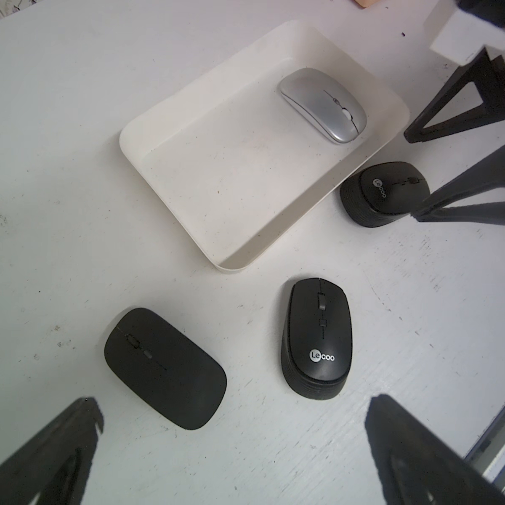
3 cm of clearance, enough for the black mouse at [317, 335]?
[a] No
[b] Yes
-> a
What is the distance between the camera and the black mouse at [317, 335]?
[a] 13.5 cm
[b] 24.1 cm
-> b
